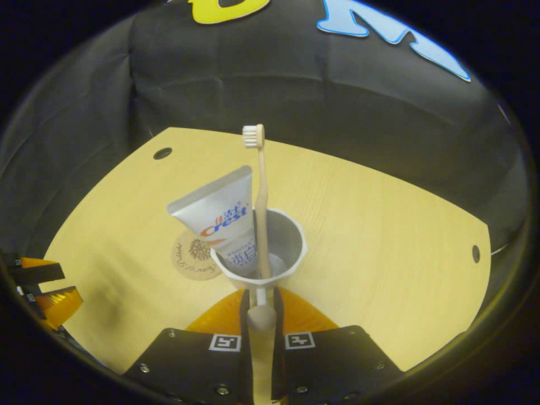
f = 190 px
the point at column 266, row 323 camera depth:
4 inches
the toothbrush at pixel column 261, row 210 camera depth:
6 inches
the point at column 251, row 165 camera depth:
15 inches
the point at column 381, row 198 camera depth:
12 inches
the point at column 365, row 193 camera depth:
13 inches
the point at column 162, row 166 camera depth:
16 inches
